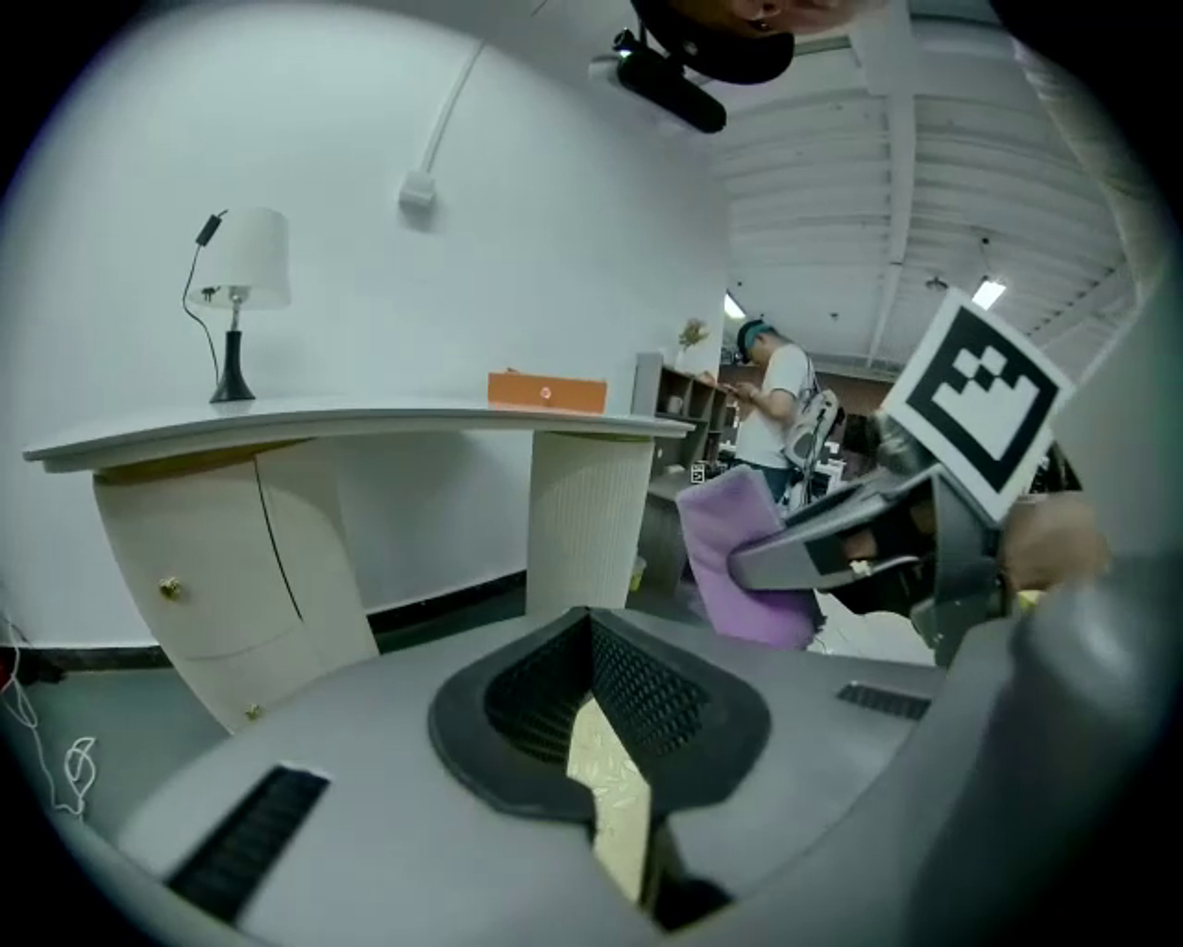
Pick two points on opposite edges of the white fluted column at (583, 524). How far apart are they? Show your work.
Actual size ~ 24.9 cm
Opposite edges: (529, 522), (638, 527)
Size in pixels = sqrt((638 - 529)**2 + (527 - 522)**2) = 109 px
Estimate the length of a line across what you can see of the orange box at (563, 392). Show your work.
Actual size ~ 23.3 cm
Opposite edges: (489, 386), (605, 396)
Size in pixels = sqrt((605 - 489)**2 + (396 - 386)**2) = 116 px
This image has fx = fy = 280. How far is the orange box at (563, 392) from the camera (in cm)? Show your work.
Distance from the camera = focal length * actual size / size in pixels = 280 * 23.3 / 116 = 56.2 cm
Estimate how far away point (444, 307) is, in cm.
68.1
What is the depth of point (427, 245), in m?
0.588
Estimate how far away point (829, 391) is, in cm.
102.4
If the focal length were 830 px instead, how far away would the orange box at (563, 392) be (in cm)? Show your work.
Distance from the camera = focal length * actual size / size in pixels = 830 * 23.3 / 116 = 166.7 cm
